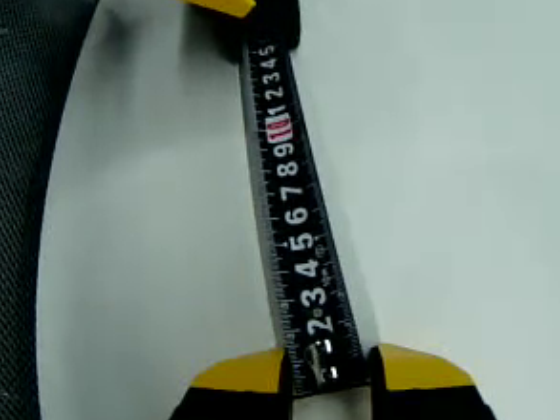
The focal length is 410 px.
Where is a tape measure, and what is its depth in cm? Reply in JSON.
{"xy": [314, 317], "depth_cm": 12.0}
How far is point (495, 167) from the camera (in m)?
0.160
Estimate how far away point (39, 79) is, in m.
0.212
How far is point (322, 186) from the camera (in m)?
0.163
